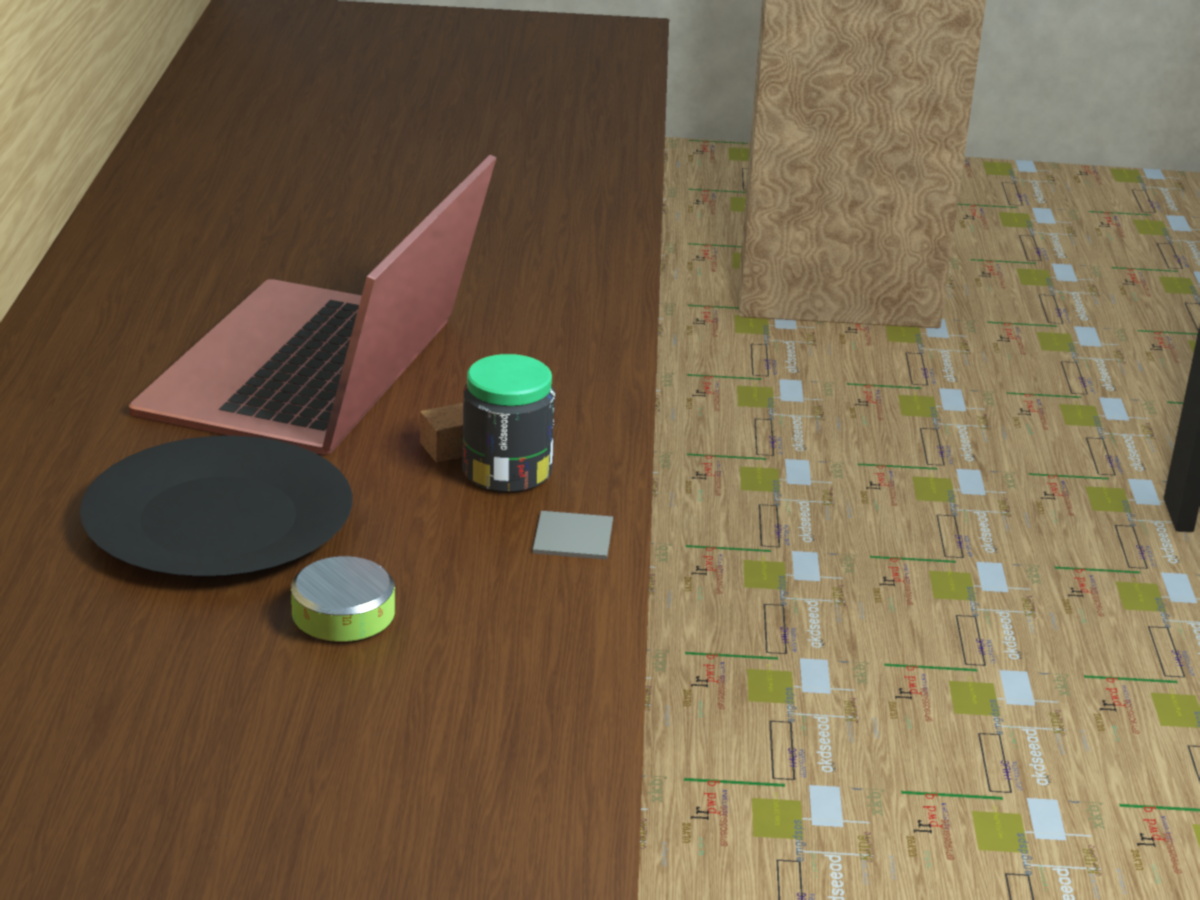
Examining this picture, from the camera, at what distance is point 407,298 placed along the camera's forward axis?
2010 mm

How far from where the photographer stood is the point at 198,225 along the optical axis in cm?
241.9

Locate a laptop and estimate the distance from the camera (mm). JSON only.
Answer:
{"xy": [307, 337], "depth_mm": 2156}

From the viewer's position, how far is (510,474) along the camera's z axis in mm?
1912

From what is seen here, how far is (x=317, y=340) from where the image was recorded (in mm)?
2153

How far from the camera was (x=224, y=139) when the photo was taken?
2652 millimetres

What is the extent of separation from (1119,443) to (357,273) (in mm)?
1920

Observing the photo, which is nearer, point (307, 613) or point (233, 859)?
point (233, 859)

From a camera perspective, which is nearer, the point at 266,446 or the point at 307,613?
the point at 307,613

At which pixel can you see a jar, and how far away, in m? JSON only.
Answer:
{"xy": [508, 423], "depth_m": 1.885}

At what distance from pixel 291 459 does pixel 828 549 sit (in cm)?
165.3

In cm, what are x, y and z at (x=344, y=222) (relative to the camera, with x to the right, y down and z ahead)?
(-30.0, -26.7, 244.5)

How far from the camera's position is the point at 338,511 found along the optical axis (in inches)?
73.13

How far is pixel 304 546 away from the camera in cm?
180.7

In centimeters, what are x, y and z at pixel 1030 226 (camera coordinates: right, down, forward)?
(96.0, -49.8, 464.7)

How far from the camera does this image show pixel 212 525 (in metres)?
1.85

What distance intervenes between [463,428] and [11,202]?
0.61m

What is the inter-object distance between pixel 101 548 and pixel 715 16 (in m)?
3.32
